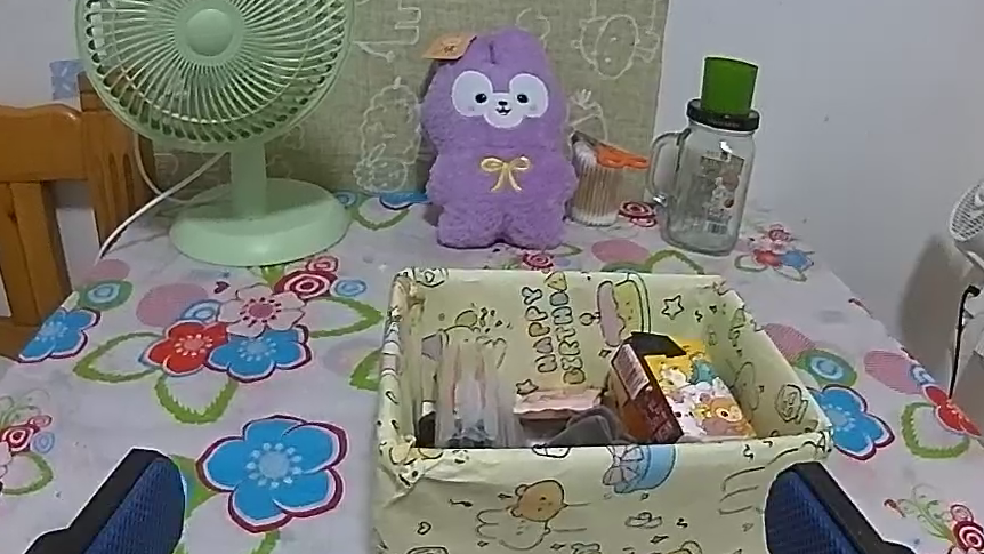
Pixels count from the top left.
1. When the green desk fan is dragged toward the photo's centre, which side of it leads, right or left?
Right.
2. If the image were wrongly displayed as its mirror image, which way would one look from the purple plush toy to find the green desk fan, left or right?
Right.
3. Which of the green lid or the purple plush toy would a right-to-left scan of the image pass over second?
The purple plush toy.
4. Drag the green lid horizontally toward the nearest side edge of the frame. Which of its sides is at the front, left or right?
Right.
